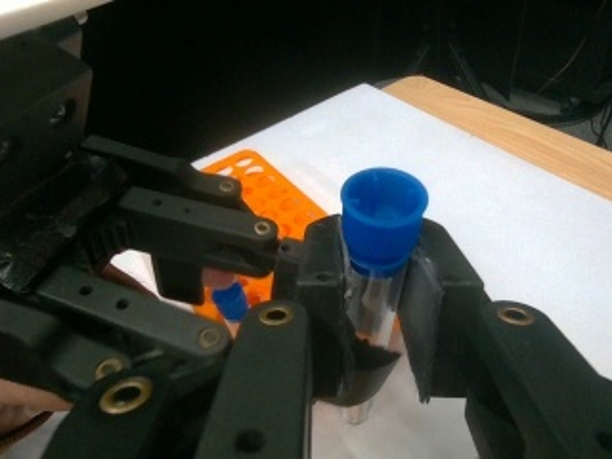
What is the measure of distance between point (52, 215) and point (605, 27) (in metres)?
1.594

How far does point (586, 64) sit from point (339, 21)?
2.712ft

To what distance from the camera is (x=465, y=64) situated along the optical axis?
4.866ft

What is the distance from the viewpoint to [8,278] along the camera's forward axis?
0.105 metres

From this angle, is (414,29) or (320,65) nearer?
(320,65)

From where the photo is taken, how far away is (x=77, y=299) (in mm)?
107

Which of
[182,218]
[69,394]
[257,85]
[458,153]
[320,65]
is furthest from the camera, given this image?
[320,65]

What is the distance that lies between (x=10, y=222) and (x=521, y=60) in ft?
5.292

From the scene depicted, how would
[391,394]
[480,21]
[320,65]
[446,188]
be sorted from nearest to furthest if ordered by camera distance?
[391,394] < [446,188] < [320,65] < [480,21]

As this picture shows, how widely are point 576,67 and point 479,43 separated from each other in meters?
0.332

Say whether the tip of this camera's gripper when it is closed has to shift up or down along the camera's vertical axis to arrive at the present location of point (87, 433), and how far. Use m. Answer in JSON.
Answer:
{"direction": "down", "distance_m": 0.016}

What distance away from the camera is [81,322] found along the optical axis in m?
0.108

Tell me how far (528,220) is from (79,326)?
355mm

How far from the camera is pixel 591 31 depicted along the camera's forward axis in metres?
1.216

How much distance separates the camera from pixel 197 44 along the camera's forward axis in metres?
0.932

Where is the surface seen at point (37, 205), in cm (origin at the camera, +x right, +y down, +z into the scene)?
(-7.6, -0.7, 12.3)

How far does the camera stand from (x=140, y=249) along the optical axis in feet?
0.473

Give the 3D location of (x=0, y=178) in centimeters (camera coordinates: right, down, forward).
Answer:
(-7.9, -1.3, 11.2)

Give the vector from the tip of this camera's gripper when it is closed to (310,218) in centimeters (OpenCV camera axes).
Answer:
(-1.1, -1.5, 22.7)

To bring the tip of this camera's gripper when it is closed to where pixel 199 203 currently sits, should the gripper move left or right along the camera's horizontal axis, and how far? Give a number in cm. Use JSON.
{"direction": "left", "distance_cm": 5.0}

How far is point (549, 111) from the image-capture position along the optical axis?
1.468 metres

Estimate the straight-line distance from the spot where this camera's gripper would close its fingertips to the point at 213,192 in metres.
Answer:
0.062

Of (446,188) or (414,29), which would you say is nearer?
(446,188)

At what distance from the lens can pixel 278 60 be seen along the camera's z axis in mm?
1100

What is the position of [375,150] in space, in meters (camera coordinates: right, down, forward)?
(0.081, -0.091, 0.472)

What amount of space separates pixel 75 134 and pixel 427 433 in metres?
0.243

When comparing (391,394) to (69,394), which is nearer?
(69,394)
